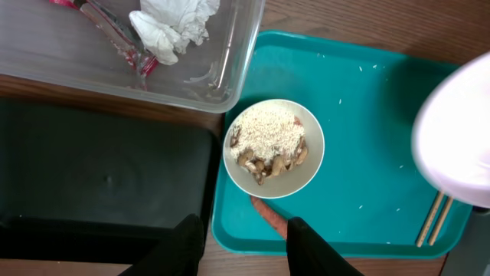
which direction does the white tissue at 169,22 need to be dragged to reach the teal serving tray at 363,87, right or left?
right

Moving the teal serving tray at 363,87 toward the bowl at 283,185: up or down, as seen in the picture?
down

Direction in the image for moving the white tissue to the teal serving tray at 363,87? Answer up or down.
down

